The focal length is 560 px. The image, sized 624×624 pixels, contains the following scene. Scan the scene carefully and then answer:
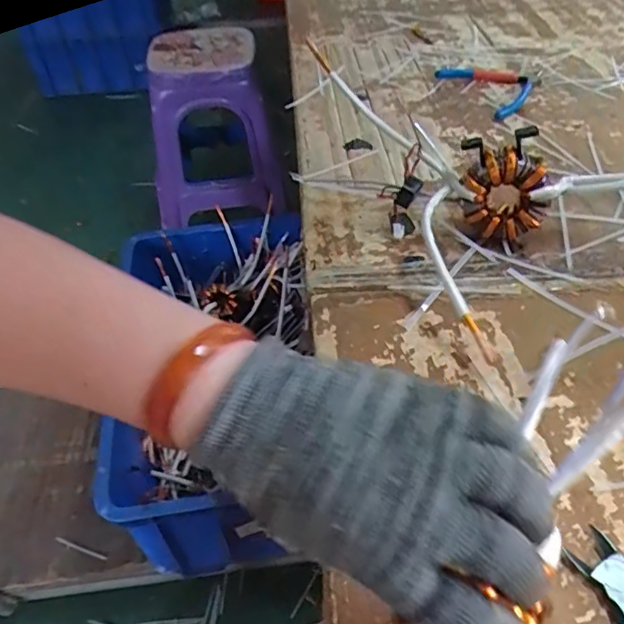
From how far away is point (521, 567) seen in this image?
187 mm

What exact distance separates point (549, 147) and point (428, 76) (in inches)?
9.28

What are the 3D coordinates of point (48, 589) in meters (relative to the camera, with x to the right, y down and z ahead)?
(-0.428, 0.451, 0.912)

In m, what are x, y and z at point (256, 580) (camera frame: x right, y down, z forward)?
(-0.108, 0.517, 1.082)

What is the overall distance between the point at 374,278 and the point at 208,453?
30.3 centimetres

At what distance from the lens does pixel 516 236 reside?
51.6cm

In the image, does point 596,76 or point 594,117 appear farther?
point 596,76

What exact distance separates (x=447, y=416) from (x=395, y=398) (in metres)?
0.020

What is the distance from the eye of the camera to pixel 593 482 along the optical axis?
363 millimetres

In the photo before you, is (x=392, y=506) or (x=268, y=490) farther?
(x=268, y=490)

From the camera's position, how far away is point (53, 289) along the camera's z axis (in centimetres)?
28.1

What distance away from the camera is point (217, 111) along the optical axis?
5.047ft

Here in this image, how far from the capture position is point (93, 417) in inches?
41.02

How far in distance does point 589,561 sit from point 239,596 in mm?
904

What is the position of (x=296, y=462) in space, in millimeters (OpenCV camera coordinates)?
(-6, 56, 212)

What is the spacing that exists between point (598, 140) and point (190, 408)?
632mm

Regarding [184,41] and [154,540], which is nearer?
[154,540]

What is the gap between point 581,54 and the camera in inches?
33.30

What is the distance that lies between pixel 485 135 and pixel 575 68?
0.810 ft

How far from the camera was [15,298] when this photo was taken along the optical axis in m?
0.284

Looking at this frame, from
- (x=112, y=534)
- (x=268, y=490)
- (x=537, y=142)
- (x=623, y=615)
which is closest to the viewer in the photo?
(x=268, y=490)

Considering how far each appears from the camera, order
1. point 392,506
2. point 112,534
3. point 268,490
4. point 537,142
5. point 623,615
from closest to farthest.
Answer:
1. point 392,506
2. point 268,490
3. point 623,615
4. point 537,142
5. point 112,534

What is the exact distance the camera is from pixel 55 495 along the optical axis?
994 mm
